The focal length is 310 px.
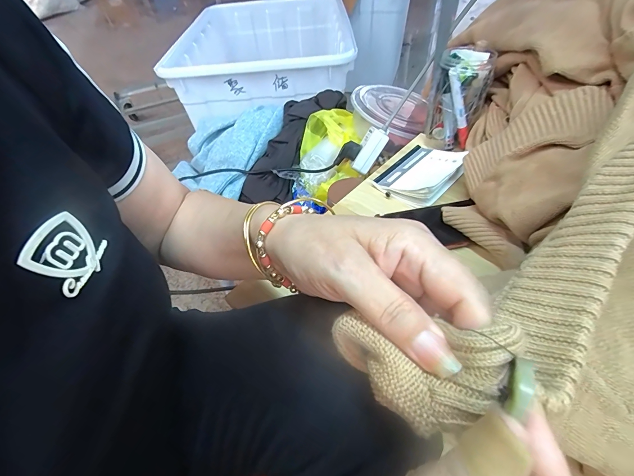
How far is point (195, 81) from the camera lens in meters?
1.12

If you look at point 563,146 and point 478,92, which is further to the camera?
point 478,92

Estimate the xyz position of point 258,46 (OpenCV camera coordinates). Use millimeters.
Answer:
(-316, -1039, 1695)

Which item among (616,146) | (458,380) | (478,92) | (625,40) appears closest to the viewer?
(458,380)

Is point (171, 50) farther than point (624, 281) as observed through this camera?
Yes

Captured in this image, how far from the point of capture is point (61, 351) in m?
0.16

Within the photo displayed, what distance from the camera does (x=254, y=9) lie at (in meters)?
1.72

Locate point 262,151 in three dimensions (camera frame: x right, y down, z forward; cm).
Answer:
(-12.9, -20.6, 74.1)

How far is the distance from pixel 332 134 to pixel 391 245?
0.58 meters

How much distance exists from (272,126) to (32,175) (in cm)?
64.9

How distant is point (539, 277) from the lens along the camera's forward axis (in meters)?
0.18

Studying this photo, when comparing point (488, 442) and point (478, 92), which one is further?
point (478, 92)

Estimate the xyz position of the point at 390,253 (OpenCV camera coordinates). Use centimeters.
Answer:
(3.6, 0.7, 15.0)

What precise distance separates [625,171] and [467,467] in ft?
0.72

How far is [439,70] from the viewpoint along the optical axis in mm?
497

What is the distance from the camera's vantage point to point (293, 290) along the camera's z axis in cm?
22.4

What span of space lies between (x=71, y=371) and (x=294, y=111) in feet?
2.43

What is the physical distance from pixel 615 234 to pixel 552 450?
0.435 feet

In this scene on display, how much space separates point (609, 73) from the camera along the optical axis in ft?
1.12

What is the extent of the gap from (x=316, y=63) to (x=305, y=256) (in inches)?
44.70

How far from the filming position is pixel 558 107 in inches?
14.76

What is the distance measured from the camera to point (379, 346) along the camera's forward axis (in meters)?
0.14

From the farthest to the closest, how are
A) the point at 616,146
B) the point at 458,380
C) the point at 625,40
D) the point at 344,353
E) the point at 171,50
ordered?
the point at 171,50 > the point at 625,40 > the point at 616,146 > the point at 344,353 > the point at 458,380
